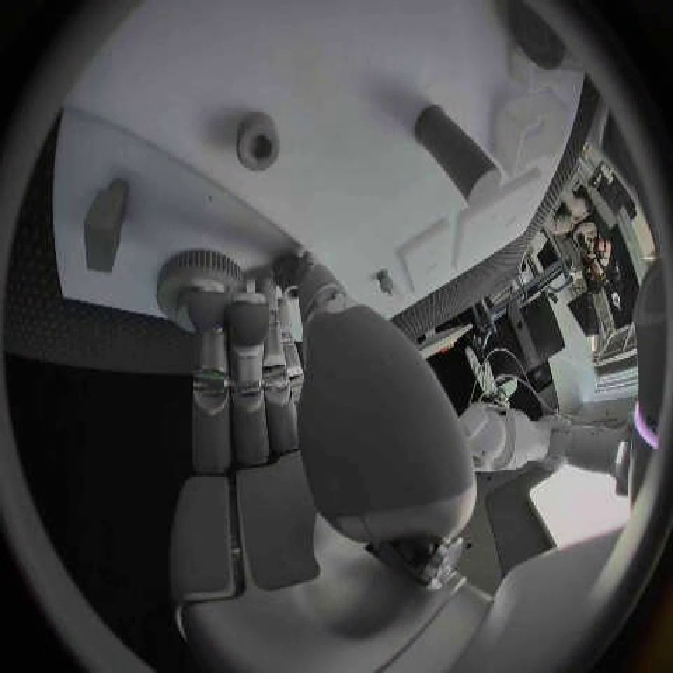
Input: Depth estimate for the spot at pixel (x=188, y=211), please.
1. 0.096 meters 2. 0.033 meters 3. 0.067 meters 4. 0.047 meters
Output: 3. 0.067 meters
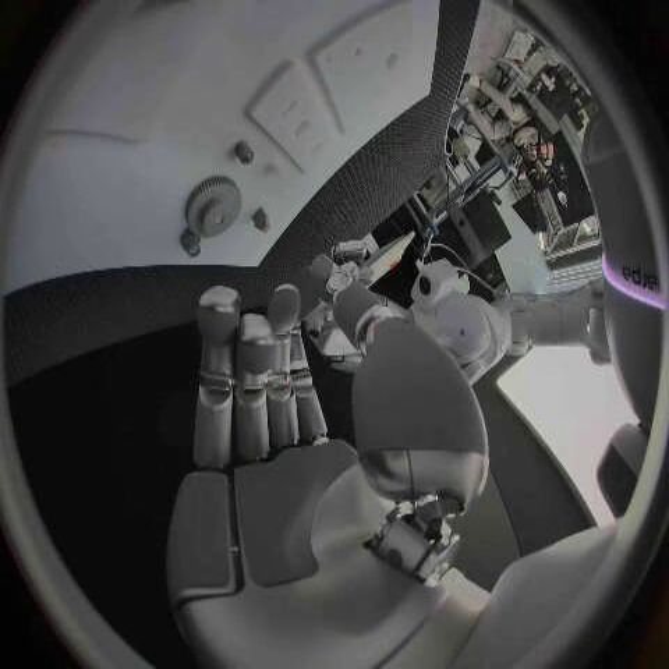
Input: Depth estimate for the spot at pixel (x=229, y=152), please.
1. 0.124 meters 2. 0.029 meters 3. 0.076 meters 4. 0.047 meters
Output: 1. 0.124 meters
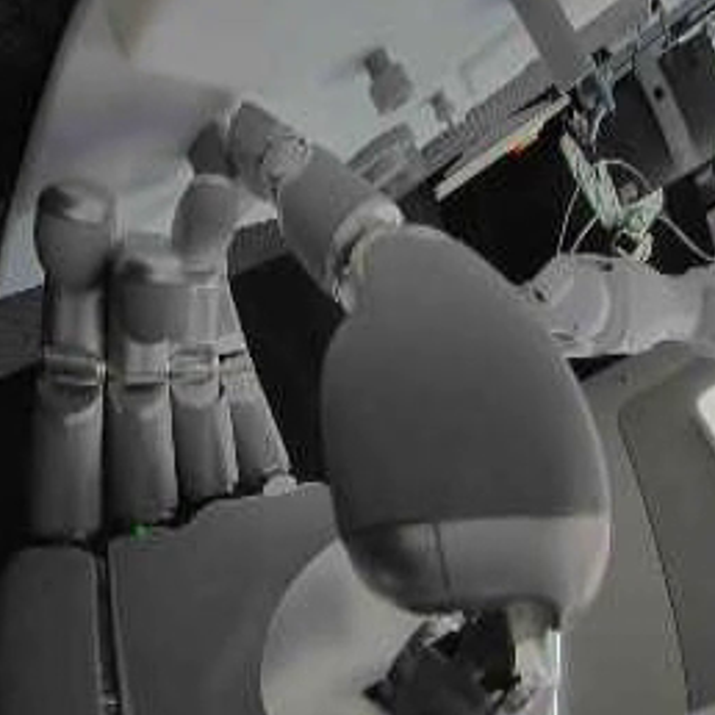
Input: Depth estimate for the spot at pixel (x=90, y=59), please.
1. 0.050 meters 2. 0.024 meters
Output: 1. 0.050 meters
